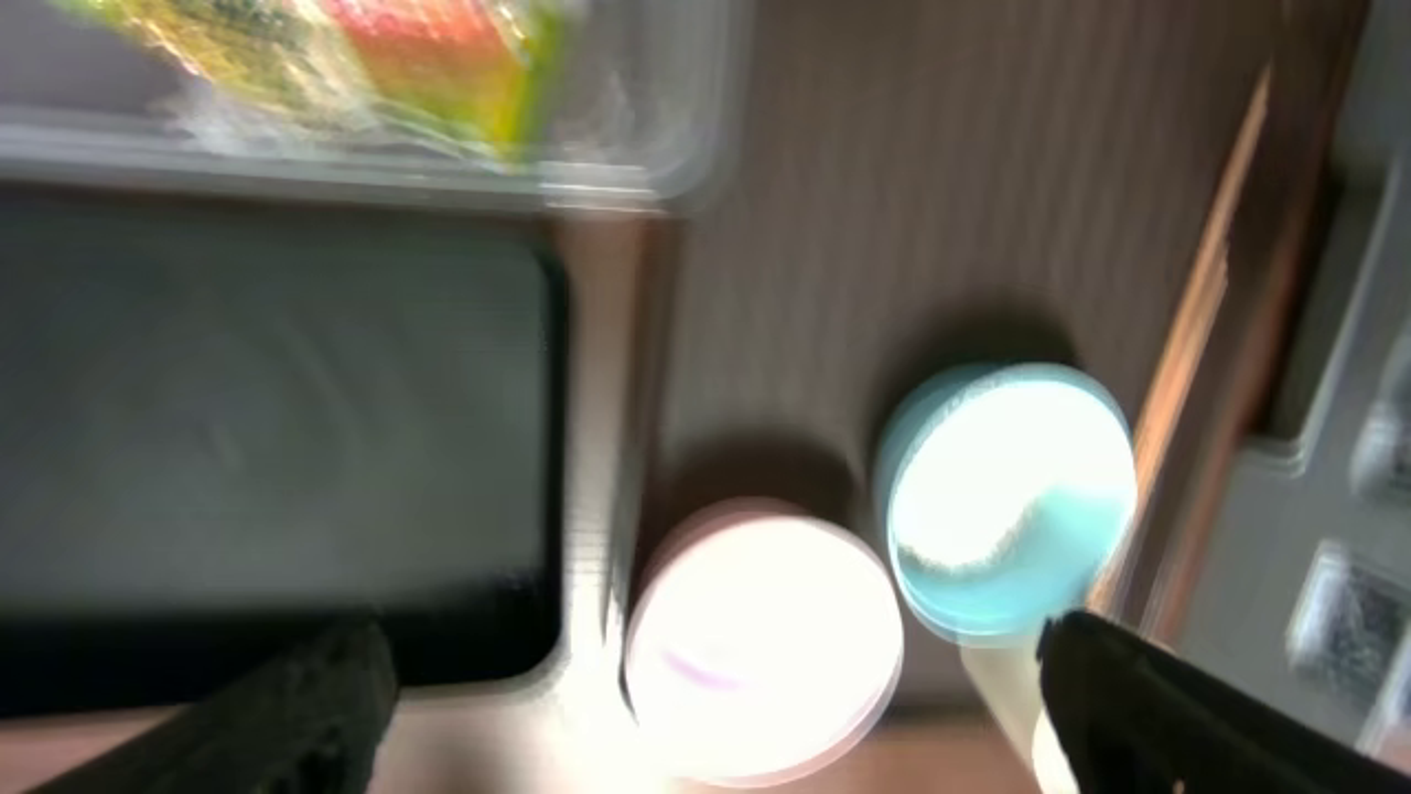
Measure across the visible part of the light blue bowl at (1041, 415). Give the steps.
Real span ≈ 12.6 cm
Opposite edges: (1001, 370), (1012, 641)
Span in the image = √((1012 - 1001)² + (641 - 370)²) = 271 px
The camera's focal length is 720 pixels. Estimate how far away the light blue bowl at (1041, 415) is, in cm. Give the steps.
Depth = focal length × real span / span in the image = 720 × 12.6 / 271 = 33.5 cm
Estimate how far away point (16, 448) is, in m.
0.262
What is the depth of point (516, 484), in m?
0.308
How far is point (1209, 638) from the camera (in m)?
0.400
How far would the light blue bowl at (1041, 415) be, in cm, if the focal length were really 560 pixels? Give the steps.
Depth = focal length × real span / span in the image = 560 × 12.6 / 271 = 26.0 cm
